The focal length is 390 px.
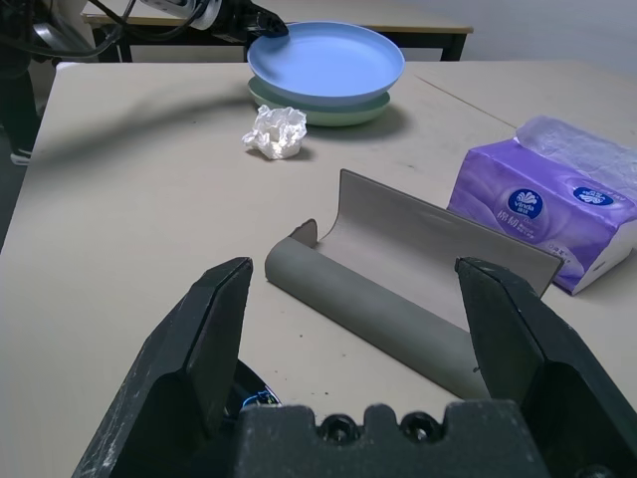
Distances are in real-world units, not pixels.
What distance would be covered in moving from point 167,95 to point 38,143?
189mm

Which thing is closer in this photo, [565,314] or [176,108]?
[565,314]

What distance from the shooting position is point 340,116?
0.456m

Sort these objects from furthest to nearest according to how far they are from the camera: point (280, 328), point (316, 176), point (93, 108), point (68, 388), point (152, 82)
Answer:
point (152, 82)
point (93, 108)
point (316, 176)
point (280, 328)
point (68, 388)

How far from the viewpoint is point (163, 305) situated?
0.231 meters

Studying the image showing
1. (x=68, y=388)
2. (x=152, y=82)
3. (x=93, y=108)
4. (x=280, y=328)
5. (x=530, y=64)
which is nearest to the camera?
(x=68, y=388)

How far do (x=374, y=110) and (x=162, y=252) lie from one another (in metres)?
0.321

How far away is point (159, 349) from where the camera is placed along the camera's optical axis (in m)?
0.081

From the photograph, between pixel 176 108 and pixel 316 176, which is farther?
pixel 176 108

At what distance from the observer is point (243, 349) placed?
8.39 inches

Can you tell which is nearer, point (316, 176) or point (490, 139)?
point (316, 176)

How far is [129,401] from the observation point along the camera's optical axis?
7.0 centimetres

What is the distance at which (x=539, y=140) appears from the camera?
0.315 metres

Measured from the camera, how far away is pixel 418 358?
0.677ft

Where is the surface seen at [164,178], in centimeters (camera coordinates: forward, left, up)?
(34.7, 13.1, 5.4)

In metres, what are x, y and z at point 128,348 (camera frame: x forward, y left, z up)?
(0.205, 0.097, -0.057)

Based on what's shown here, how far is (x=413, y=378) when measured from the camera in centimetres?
20.9

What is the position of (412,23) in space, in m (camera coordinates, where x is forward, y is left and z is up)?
(1.312, -0.334, 0.727)

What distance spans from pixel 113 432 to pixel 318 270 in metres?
0.174

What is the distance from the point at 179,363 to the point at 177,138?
383 millimetres

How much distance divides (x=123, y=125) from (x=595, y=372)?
0.464m

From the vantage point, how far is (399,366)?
0.214m

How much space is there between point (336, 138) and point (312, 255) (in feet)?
0.830
